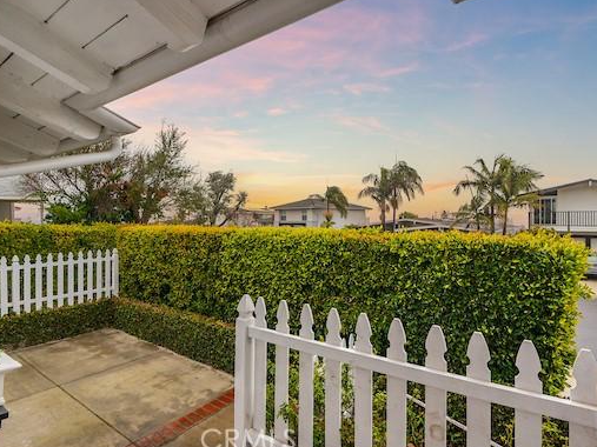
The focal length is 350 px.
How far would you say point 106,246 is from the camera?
22.7 ft

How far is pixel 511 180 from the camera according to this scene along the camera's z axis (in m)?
28.0

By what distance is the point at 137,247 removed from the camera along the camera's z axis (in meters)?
6.34

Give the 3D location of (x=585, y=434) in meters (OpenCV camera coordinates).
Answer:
(1.13, 0.83, 1.39)

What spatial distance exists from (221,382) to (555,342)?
331 centimetres

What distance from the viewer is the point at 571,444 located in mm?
1430

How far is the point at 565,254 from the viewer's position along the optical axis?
111 inches

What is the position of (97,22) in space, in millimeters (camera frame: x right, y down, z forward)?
(-878, -876, 1542)

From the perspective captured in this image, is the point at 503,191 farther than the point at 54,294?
Yes

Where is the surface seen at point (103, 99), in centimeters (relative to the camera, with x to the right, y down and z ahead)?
(-121, -77, 219)

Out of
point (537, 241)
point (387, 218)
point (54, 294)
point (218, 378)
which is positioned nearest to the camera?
point (537, 241)

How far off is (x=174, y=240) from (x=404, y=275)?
375 cm

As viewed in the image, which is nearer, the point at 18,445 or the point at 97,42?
the point at 97,42

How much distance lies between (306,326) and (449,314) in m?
1.64

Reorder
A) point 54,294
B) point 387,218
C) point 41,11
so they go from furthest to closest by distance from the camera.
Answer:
point 387,218
point 54,294
point 41,11

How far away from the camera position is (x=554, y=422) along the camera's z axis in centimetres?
271

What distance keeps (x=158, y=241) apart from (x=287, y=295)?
283 cm

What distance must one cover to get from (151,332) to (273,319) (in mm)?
2189

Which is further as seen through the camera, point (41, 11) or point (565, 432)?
point (565, 432)

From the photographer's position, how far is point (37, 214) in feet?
58.8

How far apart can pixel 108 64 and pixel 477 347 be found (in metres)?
2.32

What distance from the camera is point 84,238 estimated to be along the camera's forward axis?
274 inches

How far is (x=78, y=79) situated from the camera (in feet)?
6.13
